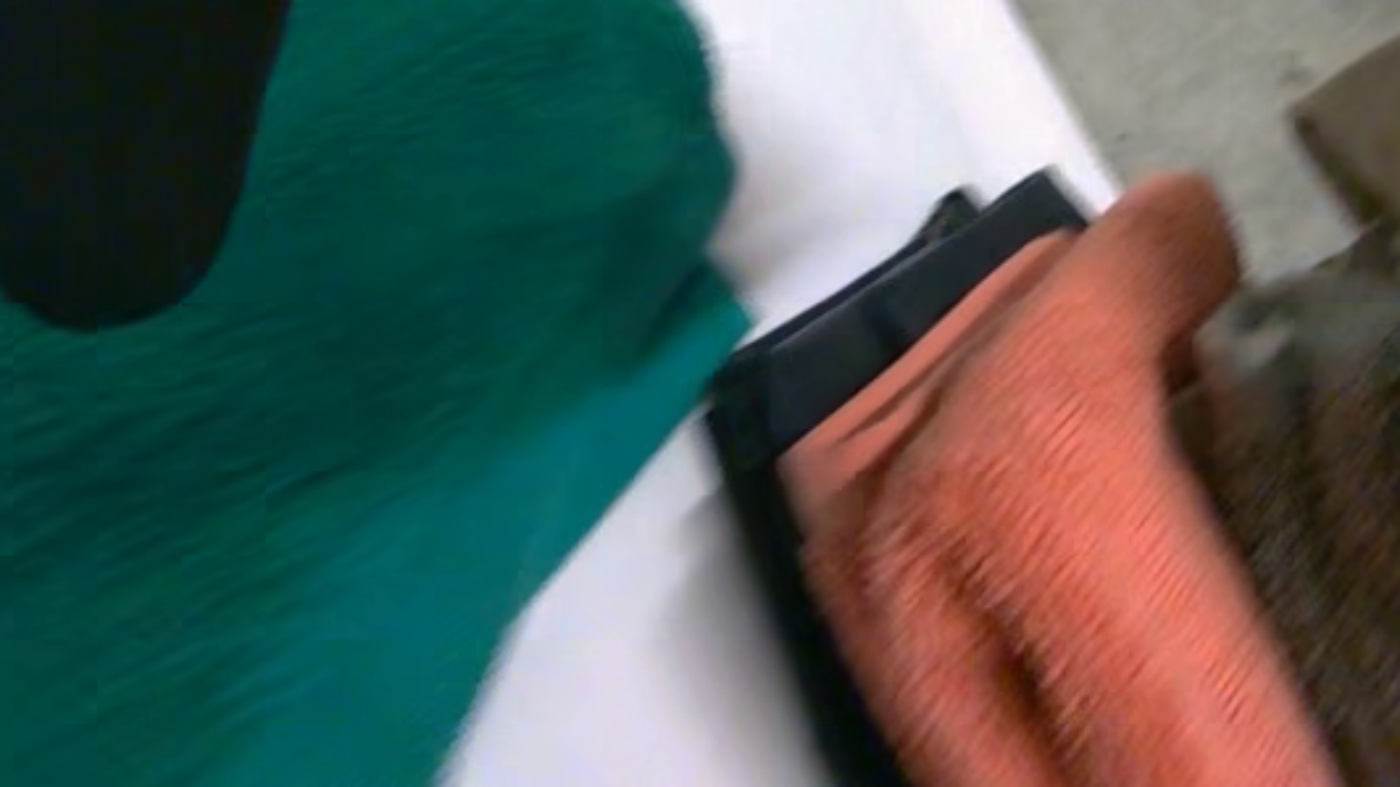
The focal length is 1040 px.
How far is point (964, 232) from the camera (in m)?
0.288
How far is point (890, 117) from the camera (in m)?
0.372
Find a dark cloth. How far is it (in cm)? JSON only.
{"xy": [811, 393], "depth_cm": 21.1}
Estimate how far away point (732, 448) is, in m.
0.215
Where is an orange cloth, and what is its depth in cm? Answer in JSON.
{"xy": [1035, 551], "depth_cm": 14.0}
